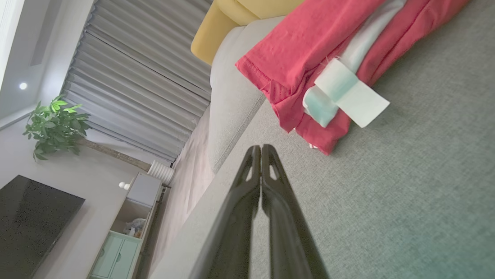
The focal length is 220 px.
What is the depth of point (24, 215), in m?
2.015
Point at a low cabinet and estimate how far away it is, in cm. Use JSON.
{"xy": [116, 256], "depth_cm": 197.9}
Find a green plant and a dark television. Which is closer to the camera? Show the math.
Green plant: pixel (55, 127), depth ≈ 272.2 cm
Dark television: pixel (15, 220), depth ≈ 192.7 cm
Compare the depths: 192.7 < 272.2
Answer: dark television
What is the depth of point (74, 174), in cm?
275.6
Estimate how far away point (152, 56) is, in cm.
333.0
